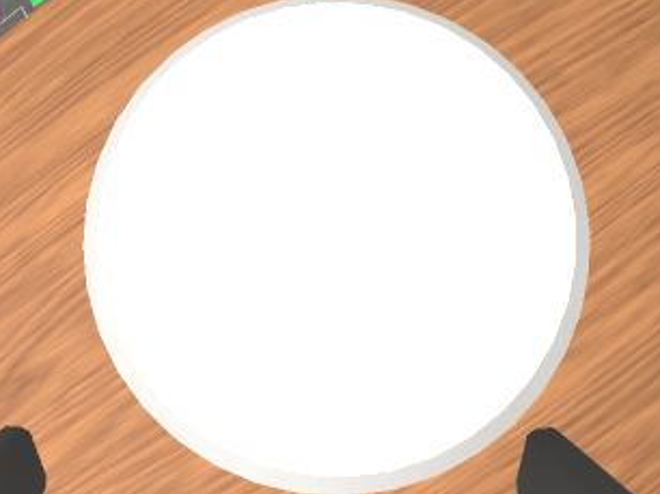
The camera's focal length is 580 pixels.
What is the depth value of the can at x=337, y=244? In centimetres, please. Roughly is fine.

8

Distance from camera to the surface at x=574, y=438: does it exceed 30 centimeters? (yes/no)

No.

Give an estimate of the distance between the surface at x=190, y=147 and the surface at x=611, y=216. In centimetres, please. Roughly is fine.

16

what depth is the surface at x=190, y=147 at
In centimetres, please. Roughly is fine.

8

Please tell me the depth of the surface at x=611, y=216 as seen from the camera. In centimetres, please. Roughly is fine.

19

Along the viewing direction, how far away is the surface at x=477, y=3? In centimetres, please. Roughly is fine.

20

